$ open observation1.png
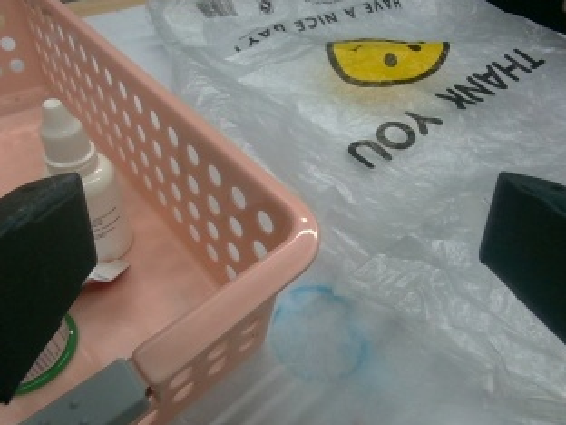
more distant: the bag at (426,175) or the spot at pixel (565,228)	The bag at (426,175).
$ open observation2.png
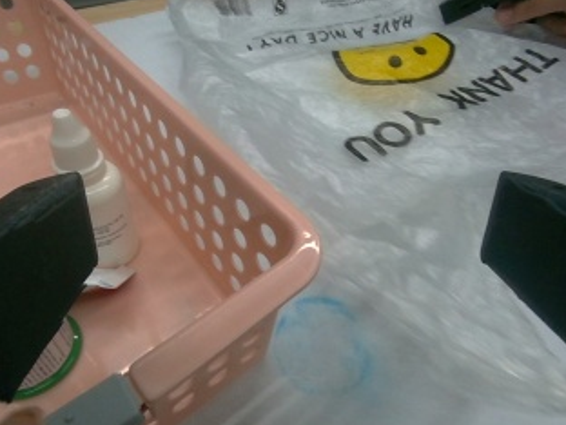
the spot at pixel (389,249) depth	228 mm.
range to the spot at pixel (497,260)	80 mm.
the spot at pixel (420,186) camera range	267 mm.
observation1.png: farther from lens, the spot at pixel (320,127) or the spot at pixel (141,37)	The spot at pixel (141,37).
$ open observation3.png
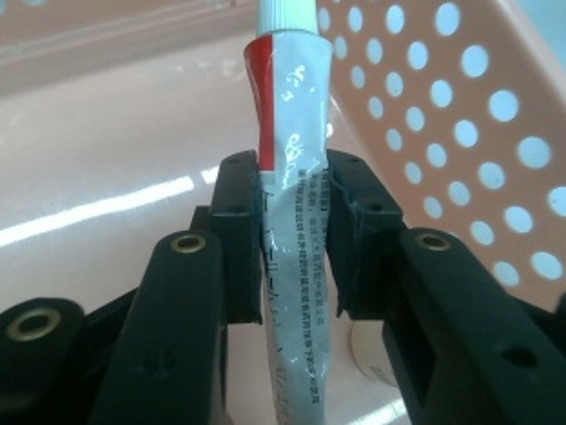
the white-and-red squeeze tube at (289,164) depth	92 mm.
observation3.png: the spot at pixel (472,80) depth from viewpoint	115 mm.
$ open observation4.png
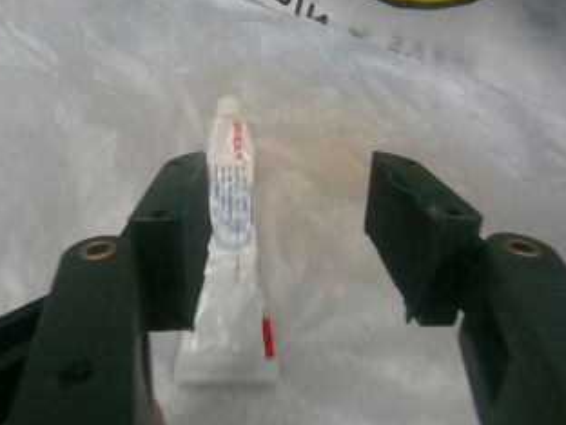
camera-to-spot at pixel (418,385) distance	141 mm.
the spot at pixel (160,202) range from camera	85 mm.
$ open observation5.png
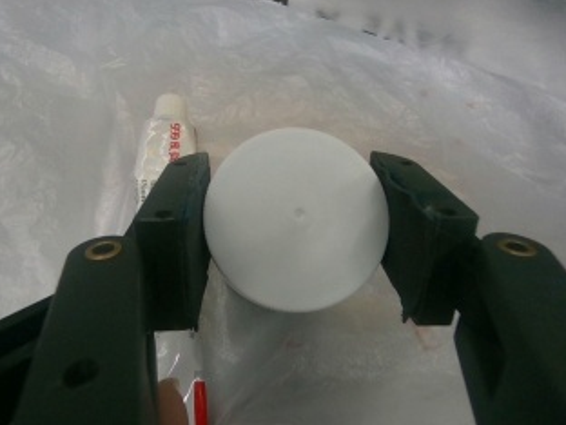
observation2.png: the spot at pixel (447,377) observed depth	181 mm.
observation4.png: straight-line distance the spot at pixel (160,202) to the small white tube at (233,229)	71 mm.
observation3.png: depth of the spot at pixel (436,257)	75 mm.
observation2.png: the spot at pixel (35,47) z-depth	271 mm.
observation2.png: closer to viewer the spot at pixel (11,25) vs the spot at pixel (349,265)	The spot at pixel (349,265).
